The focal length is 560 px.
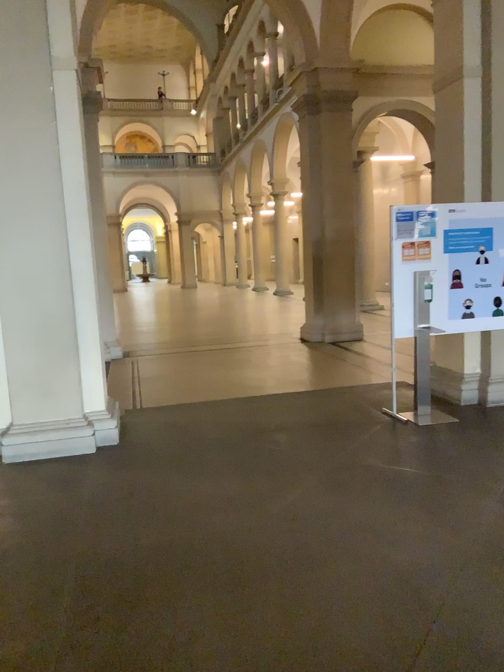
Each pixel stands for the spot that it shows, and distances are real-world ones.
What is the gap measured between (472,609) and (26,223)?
3.97 m

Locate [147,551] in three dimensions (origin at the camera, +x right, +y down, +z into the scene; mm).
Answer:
(-548, 1175, 2951)

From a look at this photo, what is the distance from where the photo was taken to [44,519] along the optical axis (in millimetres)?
3381

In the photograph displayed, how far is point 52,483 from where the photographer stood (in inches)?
155

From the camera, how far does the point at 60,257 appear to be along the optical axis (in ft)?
14.8

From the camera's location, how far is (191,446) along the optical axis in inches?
181

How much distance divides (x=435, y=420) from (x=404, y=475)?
124 centimetres

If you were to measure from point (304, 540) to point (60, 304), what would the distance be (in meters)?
2.75

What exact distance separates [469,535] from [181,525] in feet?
5.20

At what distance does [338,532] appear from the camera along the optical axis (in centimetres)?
306

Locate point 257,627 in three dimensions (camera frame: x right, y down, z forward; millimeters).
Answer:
(26, 1241, 2322)

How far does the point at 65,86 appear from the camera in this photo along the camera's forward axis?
14.4ft

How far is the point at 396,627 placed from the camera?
228cm

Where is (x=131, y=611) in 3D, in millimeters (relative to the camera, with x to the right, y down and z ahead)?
(-527, 1246, 2461)

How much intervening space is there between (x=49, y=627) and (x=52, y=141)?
11.5 ft

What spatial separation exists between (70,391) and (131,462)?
851mm

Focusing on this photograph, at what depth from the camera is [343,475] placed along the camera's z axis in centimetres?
384

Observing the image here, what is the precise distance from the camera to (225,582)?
2646mm
